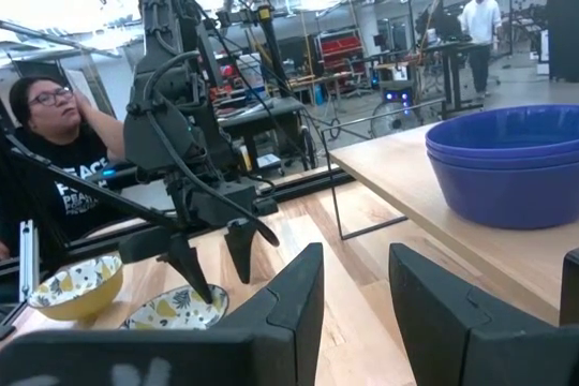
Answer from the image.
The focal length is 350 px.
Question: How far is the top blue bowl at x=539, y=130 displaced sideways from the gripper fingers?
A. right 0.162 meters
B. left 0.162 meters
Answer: A

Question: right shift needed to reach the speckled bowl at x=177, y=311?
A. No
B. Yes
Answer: A

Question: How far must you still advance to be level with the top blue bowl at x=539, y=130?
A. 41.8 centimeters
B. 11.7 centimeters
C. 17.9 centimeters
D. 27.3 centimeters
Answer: C

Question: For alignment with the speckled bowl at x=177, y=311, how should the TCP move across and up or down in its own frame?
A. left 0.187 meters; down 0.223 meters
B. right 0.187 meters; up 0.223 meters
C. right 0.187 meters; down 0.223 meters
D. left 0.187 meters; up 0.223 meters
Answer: A

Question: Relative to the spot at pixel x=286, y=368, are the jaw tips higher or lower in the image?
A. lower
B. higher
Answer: B

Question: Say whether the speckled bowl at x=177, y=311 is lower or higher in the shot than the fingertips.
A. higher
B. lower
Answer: B

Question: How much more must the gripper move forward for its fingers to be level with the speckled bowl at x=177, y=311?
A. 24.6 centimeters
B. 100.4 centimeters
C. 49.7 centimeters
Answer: A

